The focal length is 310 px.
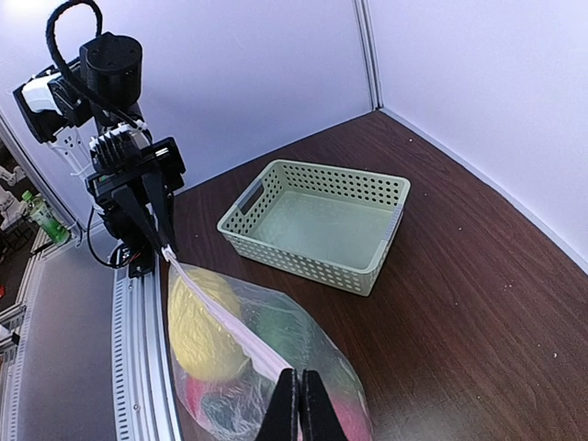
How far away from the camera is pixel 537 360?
1.040ft

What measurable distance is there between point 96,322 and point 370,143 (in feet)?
2.55

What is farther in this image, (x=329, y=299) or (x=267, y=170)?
(x=267, y=170)

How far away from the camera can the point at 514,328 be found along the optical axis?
1.187 ft

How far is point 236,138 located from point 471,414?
2.647ft

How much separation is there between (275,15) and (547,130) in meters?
0.66

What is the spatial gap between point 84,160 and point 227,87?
402 mm

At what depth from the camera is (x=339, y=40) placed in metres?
0.77

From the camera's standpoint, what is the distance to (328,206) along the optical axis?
632mm

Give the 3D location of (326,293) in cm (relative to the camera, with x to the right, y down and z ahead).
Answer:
(4.5, 12.1, 49.5)

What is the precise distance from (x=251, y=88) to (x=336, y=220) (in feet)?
1.41

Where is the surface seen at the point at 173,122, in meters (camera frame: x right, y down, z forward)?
(-0.322, -0.247, 0.732)

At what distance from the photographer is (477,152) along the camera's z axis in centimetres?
59.7

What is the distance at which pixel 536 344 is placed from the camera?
0.33m

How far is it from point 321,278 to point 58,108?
45.8cm

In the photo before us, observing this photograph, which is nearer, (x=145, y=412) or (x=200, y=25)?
(x=145, y=412)

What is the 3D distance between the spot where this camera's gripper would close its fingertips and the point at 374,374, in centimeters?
34.6

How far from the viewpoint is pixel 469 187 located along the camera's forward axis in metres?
0.58

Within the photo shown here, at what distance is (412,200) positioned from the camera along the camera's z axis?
0.59 meters

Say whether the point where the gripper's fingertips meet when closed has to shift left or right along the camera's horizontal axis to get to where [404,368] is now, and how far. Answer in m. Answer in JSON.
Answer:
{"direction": "right", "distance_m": 0.144}

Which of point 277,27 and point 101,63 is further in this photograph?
point 277,27

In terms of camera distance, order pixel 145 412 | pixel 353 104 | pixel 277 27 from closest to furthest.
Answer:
pixel 145 412, pixel 277 27, pixel 353 104

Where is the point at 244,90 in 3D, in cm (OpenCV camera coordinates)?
(-14.0, -33.5, 76.0)

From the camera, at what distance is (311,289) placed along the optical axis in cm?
50.6

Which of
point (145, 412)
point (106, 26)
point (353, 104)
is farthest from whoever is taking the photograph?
point (353, 104)

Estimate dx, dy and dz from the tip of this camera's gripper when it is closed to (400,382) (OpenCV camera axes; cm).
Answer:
(13.5, 16.5, 27.3)

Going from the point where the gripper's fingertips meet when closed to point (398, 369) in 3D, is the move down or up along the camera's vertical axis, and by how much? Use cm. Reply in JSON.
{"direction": "down", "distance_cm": 15.2}
